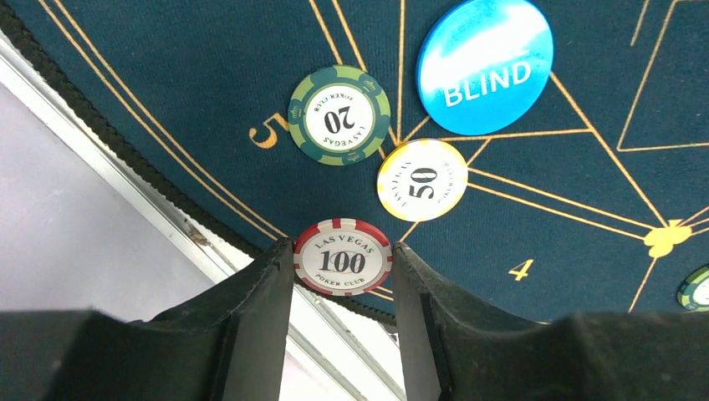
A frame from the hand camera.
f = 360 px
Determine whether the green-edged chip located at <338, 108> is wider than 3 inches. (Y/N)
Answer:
N
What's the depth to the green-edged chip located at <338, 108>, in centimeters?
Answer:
13.9 centimeters
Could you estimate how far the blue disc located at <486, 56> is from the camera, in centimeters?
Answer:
12.9 centimeters
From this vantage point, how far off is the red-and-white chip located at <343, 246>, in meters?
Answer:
0.141 meters
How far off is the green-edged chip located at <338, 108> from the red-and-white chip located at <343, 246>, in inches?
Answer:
2.1 inches
